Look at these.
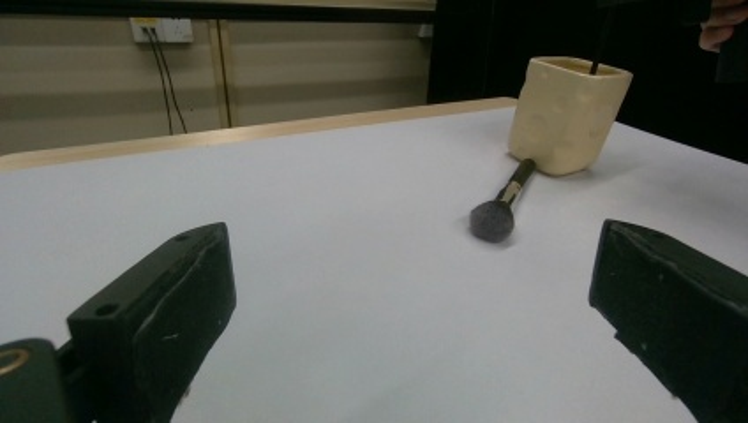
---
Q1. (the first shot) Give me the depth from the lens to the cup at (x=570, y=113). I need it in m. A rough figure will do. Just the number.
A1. 0.37

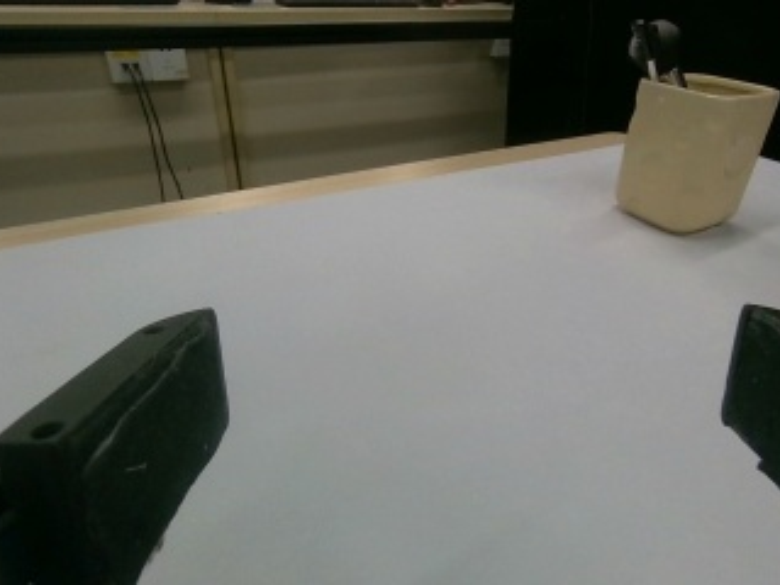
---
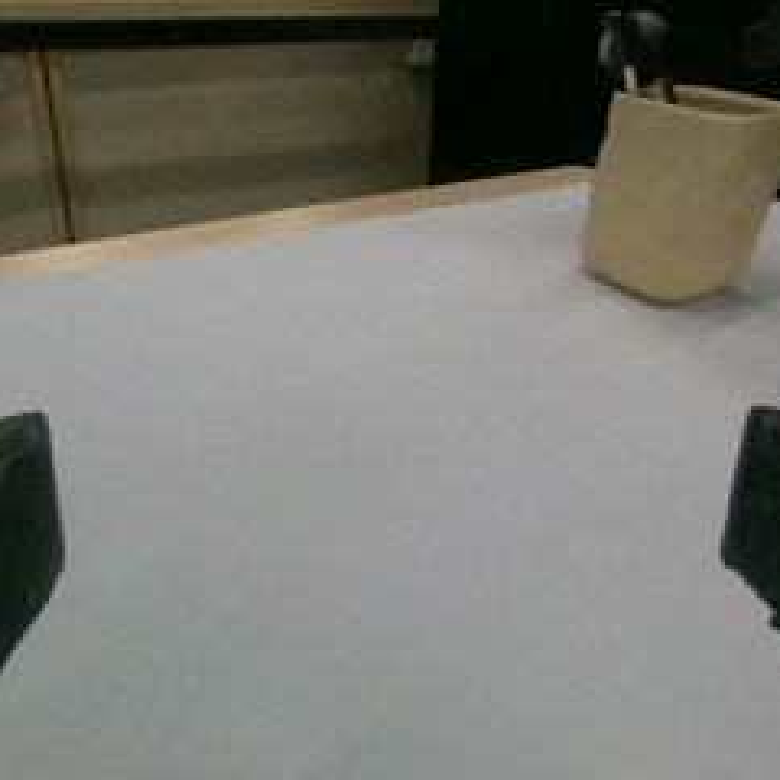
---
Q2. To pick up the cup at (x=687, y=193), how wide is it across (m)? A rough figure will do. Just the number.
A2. 0.10

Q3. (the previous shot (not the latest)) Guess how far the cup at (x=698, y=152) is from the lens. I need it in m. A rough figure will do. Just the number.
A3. 0.39

